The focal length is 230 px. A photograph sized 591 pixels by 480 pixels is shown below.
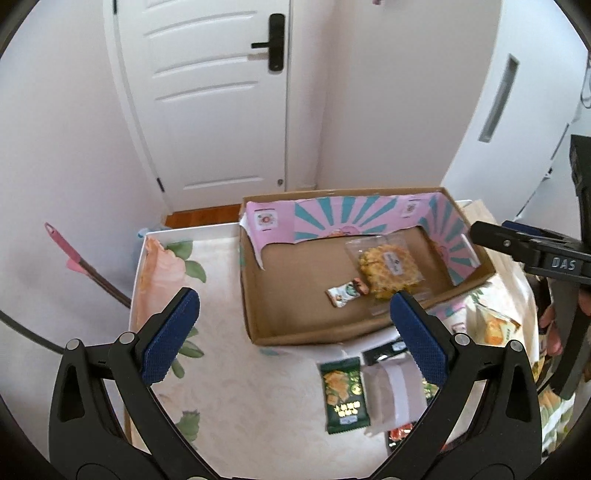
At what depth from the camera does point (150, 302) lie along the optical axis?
0.270 metres

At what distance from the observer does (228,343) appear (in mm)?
255

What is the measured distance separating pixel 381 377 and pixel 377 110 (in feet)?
2.155

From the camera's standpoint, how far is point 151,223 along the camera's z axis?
1135 mm

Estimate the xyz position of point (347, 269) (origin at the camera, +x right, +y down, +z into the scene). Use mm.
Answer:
(76, 66, 326)

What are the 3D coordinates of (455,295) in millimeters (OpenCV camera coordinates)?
(179, 78, 199)

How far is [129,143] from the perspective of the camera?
0.868 m

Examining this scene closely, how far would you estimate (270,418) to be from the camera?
0.640 feet

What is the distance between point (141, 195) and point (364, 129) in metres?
1.134

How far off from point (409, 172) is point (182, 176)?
1157 millimetres

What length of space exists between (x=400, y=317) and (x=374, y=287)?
0.214 meters

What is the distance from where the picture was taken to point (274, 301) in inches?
11.38

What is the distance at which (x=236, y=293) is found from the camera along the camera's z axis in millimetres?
301

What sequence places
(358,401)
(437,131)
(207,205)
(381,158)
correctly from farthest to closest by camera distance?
(207,205) → (381,158) → (437,131) → (358,401)

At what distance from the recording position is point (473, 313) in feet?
0.907

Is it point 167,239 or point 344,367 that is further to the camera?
point 167,239

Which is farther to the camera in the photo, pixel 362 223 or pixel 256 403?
pixel 362 223
